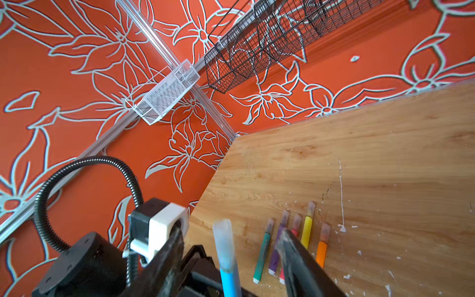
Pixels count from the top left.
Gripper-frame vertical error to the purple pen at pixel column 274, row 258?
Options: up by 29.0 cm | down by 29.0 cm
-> down by 29.0 cm
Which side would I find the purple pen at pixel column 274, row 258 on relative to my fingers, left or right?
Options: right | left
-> right
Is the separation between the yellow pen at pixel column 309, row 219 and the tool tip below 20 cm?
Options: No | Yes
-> No
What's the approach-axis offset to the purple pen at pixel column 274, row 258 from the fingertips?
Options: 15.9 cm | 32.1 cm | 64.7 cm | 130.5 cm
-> 15.9 cm
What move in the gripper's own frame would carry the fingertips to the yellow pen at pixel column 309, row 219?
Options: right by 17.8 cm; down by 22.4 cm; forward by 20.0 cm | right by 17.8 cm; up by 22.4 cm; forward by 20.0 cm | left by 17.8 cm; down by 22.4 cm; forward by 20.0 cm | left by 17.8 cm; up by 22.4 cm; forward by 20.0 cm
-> right by 17.8 cm; down by 22.4 cm; forward by 20.0 cm
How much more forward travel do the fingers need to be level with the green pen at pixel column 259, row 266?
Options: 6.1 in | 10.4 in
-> 6.1 in
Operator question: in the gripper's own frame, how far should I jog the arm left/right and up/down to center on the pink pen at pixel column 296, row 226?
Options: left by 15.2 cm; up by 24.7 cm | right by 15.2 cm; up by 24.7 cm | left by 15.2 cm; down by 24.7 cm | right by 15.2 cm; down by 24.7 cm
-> right by 15.2 cm; down by 24.7 cm
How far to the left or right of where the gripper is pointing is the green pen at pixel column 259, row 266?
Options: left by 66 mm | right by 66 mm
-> right by 66 mm
